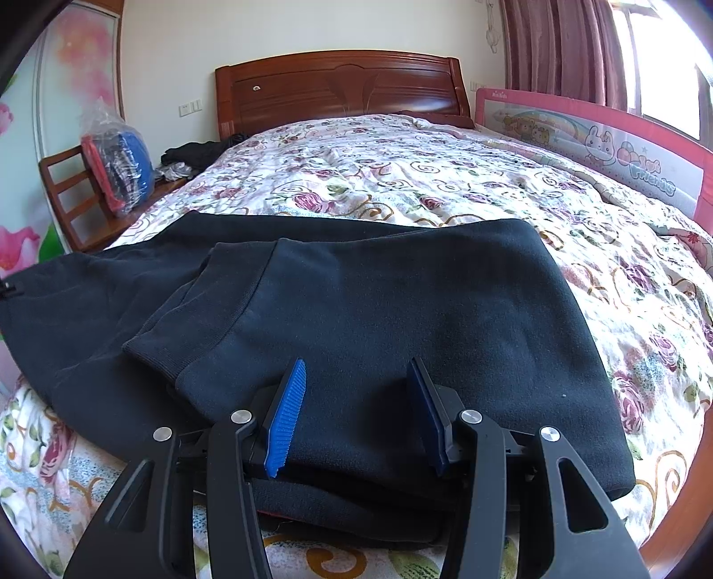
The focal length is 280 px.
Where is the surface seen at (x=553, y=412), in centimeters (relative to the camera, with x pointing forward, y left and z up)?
(8.9, -8.4, -4.9)

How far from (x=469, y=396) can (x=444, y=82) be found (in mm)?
2300

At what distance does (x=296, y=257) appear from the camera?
17.9cm

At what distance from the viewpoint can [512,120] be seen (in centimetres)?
129.8

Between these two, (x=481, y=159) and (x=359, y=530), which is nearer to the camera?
(x=359, y=530)

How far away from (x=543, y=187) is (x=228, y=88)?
186.0cm

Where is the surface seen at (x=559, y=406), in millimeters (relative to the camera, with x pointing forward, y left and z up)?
(90, -89, -47)

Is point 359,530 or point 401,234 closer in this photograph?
point 359,530

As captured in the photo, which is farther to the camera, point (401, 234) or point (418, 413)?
point (401, 234)

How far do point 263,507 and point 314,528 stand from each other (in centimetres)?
2.1

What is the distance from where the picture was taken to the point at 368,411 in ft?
0.35

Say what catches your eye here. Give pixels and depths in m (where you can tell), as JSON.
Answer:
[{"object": "floral quilt", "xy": [401, 169], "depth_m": 0.455}, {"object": "pink bed rail", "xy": [602, 147]}, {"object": "headboard", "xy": [339, 89], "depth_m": 1.448}]

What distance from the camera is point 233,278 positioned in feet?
0.54

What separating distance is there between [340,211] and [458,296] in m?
0.21

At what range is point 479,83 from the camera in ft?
5.34

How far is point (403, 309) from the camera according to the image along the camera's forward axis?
148mm

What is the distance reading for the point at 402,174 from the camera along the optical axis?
43.9cm

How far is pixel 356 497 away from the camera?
0.08 m
